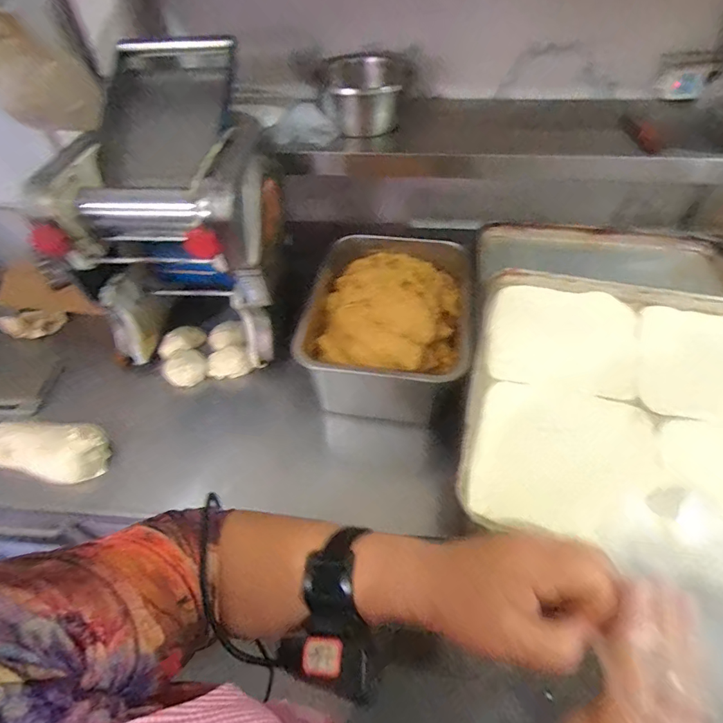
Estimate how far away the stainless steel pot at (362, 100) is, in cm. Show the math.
Endpoints: (362, 51), (362, 138)
Real size ≈ 16.3 cm
Size in the image = 138 - 51 = 87 px
Focal length ≈ 440 px
Depth = focal length · real size / size in the image = 440 · 16.3 / 87 = 82.4 cm
